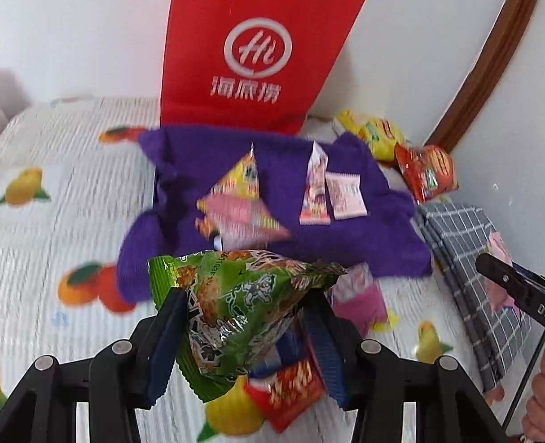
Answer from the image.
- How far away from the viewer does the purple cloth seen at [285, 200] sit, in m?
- 0.35 metres
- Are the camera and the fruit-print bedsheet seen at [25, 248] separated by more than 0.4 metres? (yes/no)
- no
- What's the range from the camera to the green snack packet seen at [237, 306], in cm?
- 9 centimetres
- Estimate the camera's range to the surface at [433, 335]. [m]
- 0.30 metres
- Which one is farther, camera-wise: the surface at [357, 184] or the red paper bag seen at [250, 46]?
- the surface at [357, 184]
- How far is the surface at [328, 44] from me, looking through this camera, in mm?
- 306 millimetres
